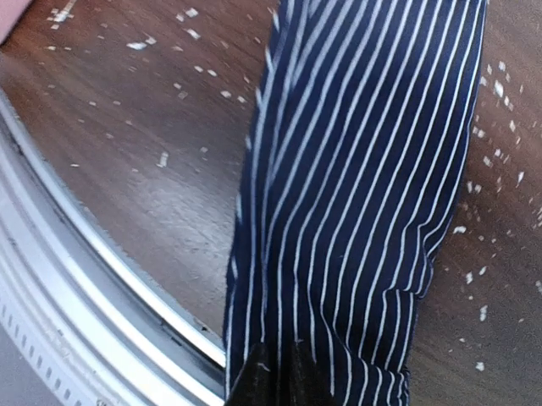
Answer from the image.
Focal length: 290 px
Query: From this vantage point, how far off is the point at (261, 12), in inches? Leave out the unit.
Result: 5.0
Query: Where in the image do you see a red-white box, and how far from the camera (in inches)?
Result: not visible
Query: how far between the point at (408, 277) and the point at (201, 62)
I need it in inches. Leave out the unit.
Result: 5.6
